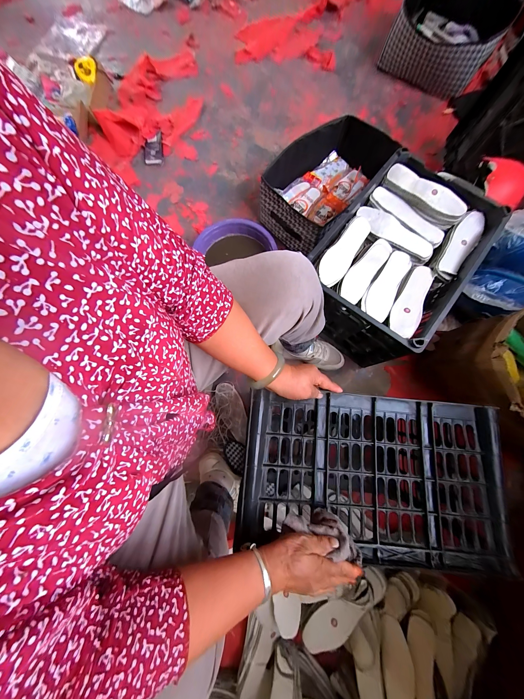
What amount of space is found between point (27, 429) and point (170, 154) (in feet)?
4.40

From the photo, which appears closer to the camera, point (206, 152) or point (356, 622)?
point (356, 622)

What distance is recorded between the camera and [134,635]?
0.705 ft

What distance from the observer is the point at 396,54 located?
936 mm

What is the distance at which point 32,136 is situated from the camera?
121mm

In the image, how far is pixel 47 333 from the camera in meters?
0.14

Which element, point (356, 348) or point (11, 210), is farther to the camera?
point (356, 348)

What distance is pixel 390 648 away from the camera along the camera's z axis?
553 millimetres

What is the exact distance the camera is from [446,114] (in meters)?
0.95

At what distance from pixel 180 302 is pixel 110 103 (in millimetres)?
1654

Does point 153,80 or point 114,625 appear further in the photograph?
point 153,80

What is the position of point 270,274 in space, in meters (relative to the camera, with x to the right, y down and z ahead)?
(0.013, -0.111, 0.328)

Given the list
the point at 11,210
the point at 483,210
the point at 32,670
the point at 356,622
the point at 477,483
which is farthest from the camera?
the point at 483,210

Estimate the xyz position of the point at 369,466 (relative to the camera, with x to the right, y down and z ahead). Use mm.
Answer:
(192, 210, 400)

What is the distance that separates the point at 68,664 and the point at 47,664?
2.1cm

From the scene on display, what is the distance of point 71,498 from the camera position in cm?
15.6

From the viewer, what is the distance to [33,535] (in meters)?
0.14

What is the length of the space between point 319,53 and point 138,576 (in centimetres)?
204.1

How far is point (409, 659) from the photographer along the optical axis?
0.53m

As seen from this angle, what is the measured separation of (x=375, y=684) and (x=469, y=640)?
26.1 cm

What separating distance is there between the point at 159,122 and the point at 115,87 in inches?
15.85

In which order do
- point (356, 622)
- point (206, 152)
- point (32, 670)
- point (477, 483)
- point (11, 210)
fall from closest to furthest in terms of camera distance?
1. point (11, 210)
2. point (32, 670)
3. point (477, 483)
4. point (356, 622)
5. point (206, 152)

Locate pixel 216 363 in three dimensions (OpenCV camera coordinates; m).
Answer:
(-0.088, 0.026, 0.428)
